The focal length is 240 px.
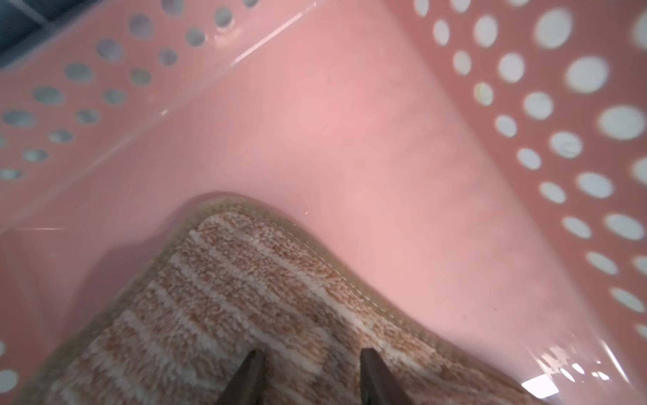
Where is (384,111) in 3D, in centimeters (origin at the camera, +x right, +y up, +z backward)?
(2.9, 4.1, -11.9)

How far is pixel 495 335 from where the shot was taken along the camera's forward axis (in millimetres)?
108

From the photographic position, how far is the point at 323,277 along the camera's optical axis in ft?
0.363

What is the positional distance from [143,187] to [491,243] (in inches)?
6.65

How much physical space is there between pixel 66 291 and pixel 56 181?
5.2 centimetres

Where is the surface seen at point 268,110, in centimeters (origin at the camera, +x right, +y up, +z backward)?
(-2.8, 4.2, -11.9)

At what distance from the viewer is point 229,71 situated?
0.122 meters

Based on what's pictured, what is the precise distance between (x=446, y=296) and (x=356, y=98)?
0.315 feet

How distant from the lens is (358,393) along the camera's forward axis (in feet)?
0.327

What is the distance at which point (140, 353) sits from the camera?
95mm

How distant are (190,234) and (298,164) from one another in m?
0.062

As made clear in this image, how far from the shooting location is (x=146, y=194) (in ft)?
0.384

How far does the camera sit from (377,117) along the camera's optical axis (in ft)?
0.390

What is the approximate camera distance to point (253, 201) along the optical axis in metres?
0.116

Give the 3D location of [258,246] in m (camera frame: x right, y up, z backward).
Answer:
(-0.031, -0.020, -0.113)

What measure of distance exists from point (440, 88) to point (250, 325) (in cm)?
13.5

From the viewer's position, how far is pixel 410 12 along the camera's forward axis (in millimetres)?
115

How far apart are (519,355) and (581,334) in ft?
0.093
